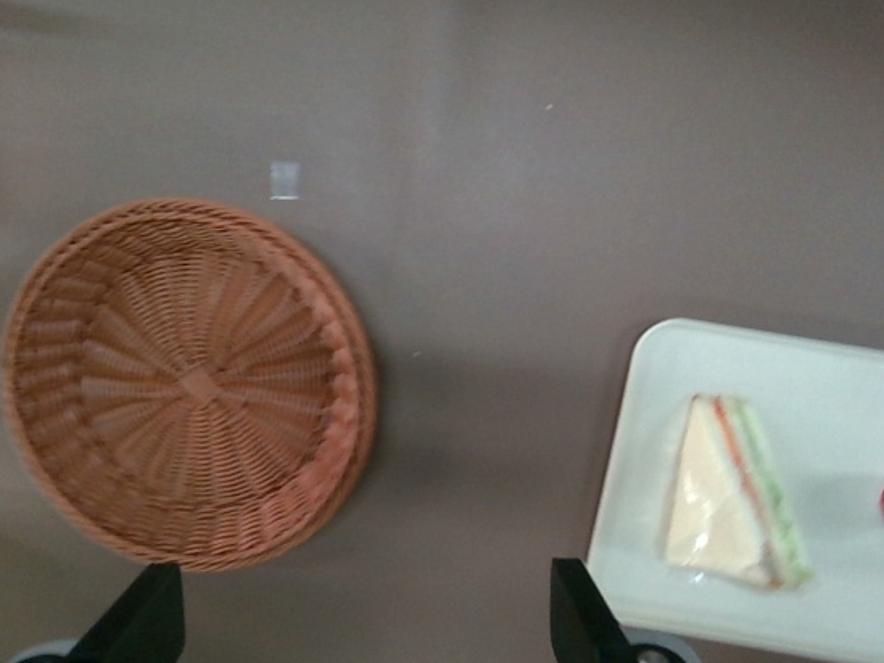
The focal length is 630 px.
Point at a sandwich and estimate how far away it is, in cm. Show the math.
Position in the image: (735, 493)
Opposite edges: (735, 579), (754, 414)
Size in pixels = √((754 − 735)² + (579 − 414)²) = 166 px
Actual size ≈ 14.4 cm
Depth = focal length × actual size ÷ size in pixels = 630 × 14.4 ÷ 166 = 54.7 cm
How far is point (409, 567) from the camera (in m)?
0.548
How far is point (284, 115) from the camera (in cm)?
49.9
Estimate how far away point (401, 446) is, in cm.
53.3
